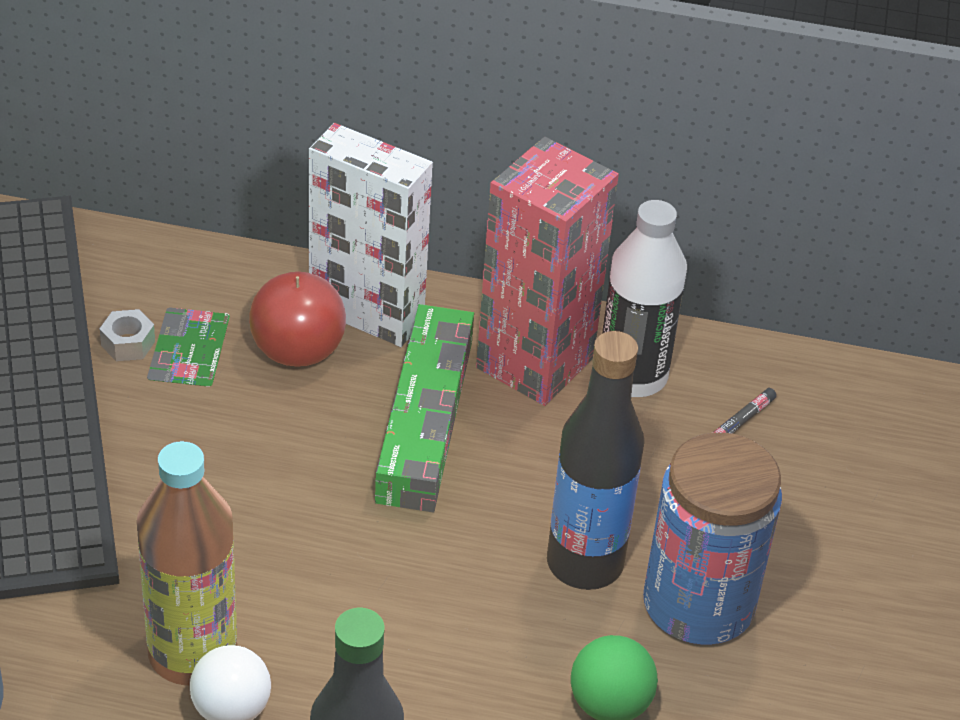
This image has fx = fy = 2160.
What's the depth to the jar at (712, 537)? (in m) Reply in plain English. -> It's about 1.51 metres away.
From where this photo was taken, how far away is the spot at pixel (29, 542)? (in m) Reply in plain English. -> About 1.61 metres from the camera.
i need the depth for the bottle at (648, 294)
(in m) Reply in plain English. -> Around 1.70 metres.
Say the depth of the nut at (127, 326). (in m) Reply in plain English. -> I'd estimate 1.79 metres.
Find the depth of the box at (424, 409). (in m) Reply in plain English. -> The box at (424, 409) sits about 1.71 metres away.
The nut at (127, 326) to the box at (424, 409), how far? (in m) Reply in plain English. -> About 0.27 metres, straight-line.
For this image, determine the depth of the spot at pixel (615, 643). (in m) Reply in plain English. -> Its depth is about 1.52 metres.
Estimate the camera's range to the spot at pixel (99, 523). (in m) Reply in plain English. -> 1.63 metres or so.
